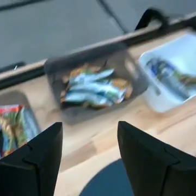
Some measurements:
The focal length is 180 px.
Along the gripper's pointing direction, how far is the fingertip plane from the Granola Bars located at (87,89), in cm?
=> 29.5
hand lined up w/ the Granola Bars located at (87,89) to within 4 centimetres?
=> nope
